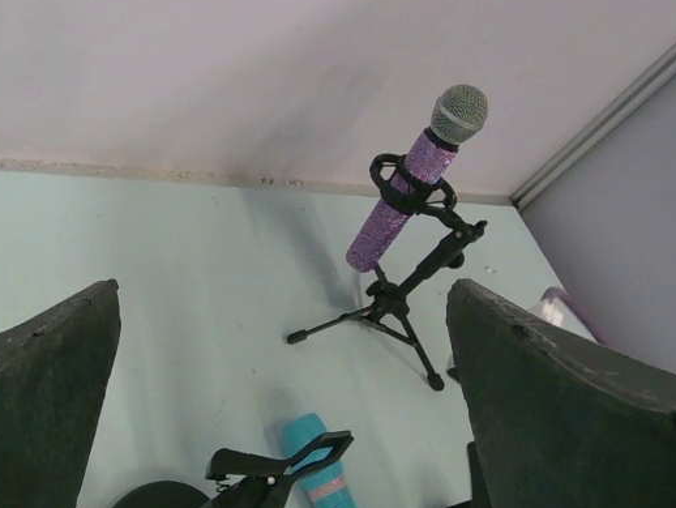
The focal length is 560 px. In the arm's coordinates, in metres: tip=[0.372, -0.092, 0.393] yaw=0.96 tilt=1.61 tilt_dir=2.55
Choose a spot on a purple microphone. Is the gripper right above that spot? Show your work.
Purple microphone: at (458, 114)
Where the gripper would land: below the image
Offset right in the image ≈ 0.224 m
Offset up in the image ≈ 0.342 m
Image right, in the arm's axes = (cos(yaw), sin(yaw)) = (cos(0.96), sin(0.96)) = (0.574, 0.819)
Image up, in the arm's axes = (-sin(yaw), cos(yaw)) = (-0.819, 0.574)
Move = offset right × image right + offset up × image up = 0.224 × (0.574, 0.819) + 0.342 × (-0.819, 0.574) = (-0.152, 0.380) m
Target = tip + move = (0.372, -0.092) + (-0.152, 0.380) = (0.220, 0.288) m
Distance to move = √((-0.152)² + 0.380²) = 0.409 m
Lined up (within 0.02 m)? 0.409 ≥ 0.02, so no
